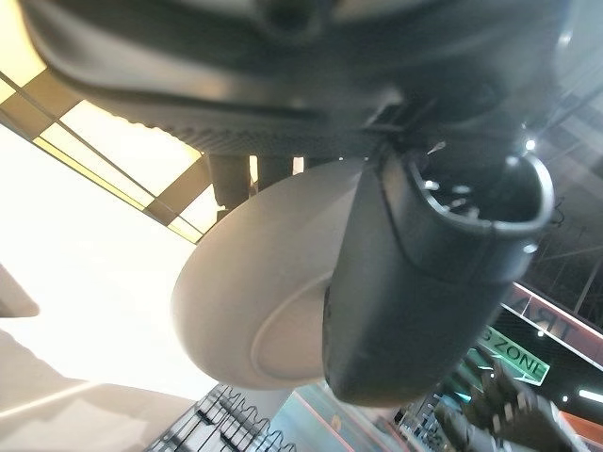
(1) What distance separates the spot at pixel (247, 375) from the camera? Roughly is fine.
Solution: 12 cm
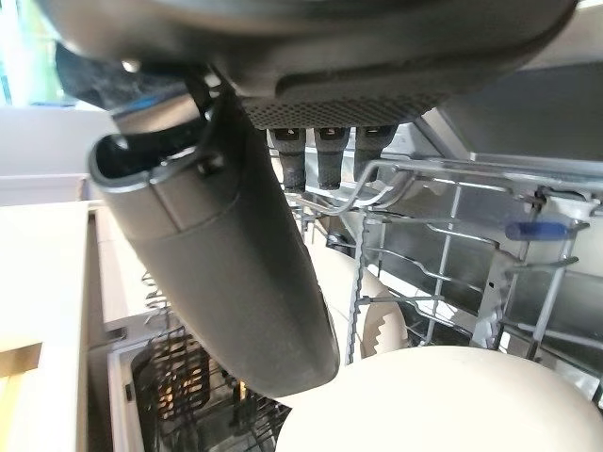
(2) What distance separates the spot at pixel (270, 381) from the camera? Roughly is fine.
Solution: 9 cm
